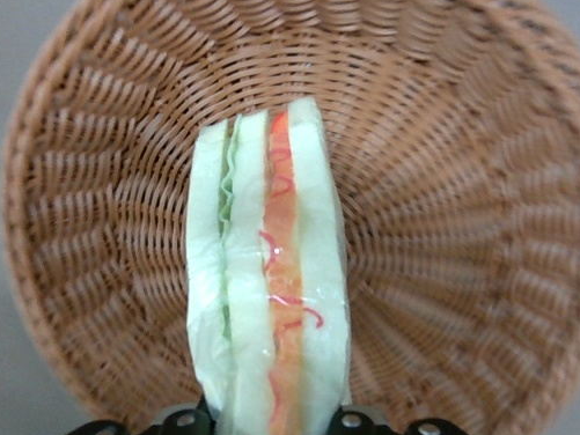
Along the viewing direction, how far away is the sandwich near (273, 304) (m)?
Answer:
Around 0.135 m.
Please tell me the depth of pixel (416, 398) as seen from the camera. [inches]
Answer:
Around 10.0 in.
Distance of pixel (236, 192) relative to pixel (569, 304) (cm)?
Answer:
Around 16.2 cm.
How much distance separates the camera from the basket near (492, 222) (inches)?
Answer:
Around 9.1 in.
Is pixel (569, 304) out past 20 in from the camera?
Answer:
No.
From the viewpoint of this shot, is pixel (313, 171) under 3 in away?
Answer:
No.
